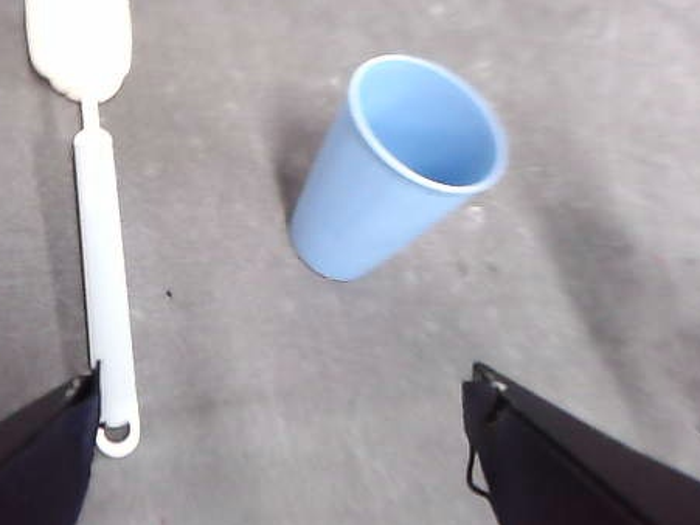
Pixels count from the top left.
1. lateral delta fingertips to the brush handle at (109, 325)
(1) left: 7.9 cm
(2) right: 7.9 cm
(1) left: 7.9 cm
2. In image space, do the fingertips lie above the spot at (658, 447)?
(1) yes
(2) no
(1) yes
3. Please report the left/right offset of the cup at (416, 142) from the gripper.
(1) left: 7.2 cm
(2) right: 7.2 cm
(2) right: 7.2 cm
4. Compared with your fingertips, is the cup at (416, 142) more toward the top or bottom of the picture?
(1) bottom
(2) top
(2) top
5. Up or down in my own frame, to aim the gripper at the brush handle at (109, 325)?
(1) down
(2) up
(1) down
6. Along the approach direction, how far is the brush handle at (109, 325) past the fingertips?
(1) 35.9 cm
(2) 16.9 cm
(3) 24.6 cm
(2) 16.9 cm
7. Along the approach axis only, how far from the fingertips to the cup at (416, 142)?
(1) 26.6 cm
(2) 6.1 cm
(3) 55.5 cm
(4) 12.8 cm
(1) 26.6 cm
